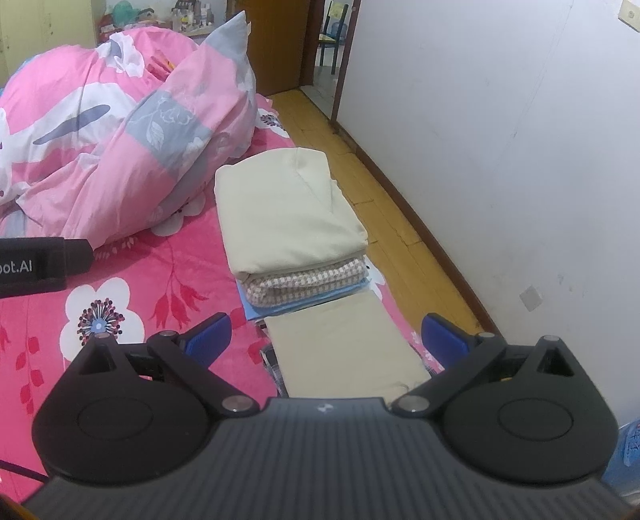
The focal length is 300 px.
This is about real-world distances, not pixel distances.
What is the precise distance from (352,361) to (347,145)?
1678 millimetres

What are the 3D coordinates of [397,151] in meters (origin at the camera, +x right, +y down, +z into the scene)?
(0.381, -0.516, 1.487)

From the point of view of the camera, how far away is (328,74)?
267.9 cm

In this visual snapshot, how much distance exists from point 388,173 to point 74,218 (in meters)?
1.492

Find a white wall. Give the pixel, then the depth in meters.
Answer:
(499,140), 0.919 meters

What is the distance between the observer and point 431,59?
1.058m

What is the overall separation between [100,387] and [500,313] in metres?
1.372

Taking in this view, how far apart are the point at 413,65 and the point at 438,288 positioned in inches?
41.68

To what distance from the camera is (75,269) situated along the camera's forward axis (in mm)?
113

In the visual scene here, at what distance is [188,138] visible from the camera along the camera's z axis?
56.8 cm

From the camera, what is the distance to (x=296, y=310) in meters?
0.532

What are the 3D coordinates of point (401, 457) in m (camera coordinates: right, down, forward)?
(0.014, 0.037, 0.043)

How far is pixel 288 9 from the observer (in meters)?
1.660

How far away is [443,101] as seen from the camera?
1.097m

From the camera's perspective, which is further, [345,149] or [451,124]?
[345,149]

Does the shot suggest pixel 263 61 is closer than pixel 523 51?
No

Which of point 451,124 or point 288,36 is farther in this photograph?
point 288,36

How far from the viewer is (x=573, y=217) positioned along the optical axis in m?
0.724
